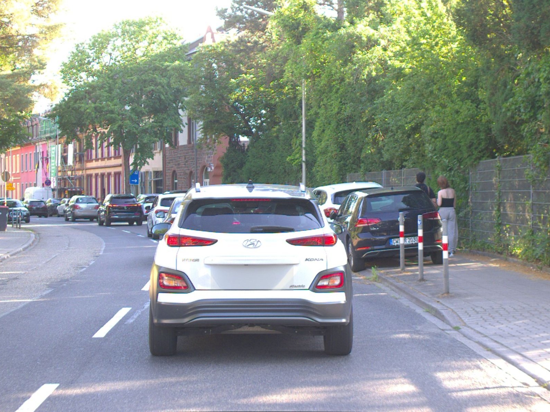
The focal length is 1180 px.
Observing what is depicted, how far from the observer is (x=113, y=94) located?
70.8 meters

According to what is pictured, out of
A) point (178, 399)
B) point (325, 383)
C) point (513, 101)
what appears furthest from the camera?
point (513, 101)

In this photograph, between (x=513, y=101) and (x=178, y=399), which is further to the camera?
(x=513, y=101)

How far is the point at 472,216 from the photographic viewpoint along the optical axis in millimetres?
25577

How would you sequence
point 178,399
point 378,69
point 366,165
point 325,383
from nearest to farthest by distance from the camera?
point 178,399, point 325,383, point 378,69, point 366,165

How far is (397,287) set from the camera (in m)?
18.2

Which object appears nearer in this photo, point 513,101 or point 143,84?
point 513,101

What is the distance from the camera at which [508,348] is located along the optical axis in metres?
11.3

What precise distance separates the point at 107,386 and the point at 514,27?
15411 mm

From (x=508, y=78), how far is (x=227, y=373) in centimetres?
1342

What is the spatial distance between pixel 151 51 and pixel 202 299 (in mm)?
65895

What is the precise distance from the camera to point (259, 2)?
4932 centimetres

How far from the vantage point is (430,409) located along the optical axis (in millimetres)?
8305

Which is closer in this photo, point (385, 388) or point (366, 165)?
point (385, 388)

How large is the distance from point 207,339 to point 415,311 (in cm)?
540

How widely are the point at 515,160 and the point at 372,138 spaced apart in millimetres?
15411

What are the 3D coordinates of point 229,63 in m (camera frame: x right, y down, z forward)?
(-2.27, -7.05, 58.67)

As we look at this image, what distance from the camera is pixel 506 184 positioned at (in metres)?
22.5

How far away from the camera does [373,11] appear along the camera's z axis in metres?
38.4

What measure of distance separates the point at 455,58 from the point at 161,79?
46711 millimetres

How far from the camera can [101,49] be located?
74.0m

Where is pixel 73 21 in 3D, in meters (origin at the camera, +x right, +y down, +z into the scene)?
(-9.45, -8.56, 54.93)

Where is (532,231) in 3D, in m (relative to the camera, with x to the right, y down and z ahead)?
(4.53, 0.45, 20.76)
